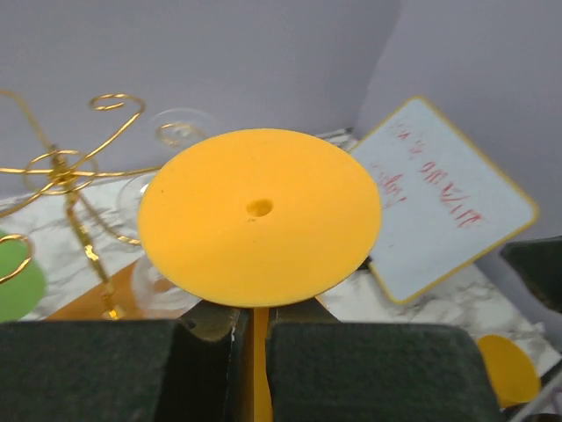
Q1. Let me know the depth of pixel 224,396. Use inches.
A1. 2.3 inches

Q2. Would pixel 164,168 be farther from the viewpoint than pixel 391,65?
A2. No

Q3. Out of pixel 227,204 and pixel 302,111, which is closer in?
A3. Pixel 227,204

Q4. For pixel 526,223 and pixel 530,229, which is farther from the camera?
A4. Pixel 530,229

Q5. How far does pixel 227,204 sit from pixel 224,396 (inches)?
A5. 2.3 inches

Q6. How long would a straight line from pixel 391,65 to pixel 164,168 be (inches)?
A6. 34.9 inches

